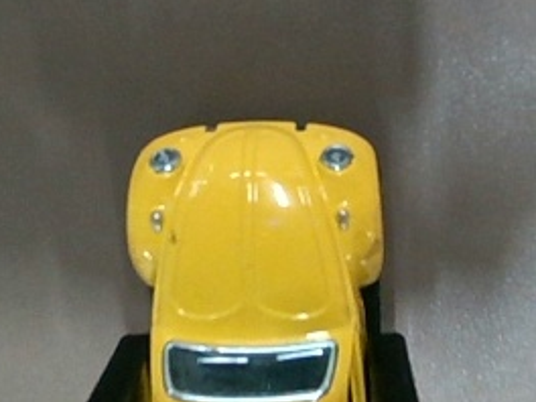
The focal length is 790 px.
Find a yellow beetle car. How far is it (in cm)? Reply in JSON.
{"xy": [254, 218], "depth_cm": 13.1}
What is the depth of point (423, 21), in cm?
14.8
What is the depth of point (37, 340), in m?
0.17
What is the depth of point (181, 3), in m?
0.15
